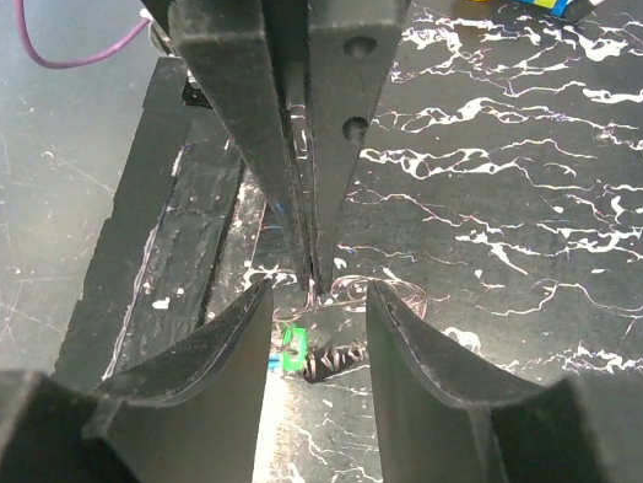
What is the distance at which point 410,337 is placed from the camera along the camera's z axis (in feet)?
0.32

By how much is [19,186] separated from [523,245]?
497mm

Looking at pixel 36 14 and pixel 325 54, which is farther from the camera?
pixel 36 14

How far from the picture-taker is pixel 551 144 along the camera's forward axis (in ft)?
1.41

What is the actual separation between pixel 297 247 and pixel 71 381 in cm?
34.5

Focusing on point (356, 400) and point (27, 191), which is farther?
point (27, 191)

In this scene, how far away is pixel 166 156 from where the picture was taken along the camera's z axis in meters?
0.48

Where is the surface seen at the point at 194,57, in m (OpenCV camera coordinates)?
(-0.030, -0.043, 0.112)

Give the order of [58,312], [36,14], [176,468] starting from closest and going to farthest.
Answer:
[176,468], [58,312], [36,14]

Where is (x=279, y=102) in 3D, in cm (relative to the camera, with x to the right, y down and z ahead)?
(-1.2, -3.9, 13.3)

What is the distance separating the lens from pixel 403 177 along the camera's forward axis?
0.44 meters

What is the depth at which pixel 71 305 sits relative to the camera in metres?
0.45

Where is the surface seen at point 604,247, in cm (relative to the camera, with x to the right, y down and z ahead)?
(23.6, 0.5, 39.7)

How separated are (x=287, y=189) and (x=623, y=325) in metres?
0.34

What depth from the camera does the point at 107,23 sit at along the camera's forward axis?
21.56 inches

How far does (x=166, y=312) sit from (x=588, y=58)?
0.46 m

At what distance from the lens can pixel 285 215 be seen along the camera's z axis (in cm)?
16.6

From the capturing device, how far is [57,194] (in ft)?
1.59

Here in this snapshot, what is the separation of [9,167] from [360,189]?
14.66 inches

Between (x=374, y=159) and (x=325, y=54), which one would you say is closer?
(x=325, y=54)

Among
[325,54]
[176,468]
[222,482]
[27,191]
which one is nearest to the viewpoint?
[176,468]

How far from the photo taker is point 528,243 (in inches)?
16.01

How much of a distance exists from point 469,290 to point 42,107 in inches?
19.08
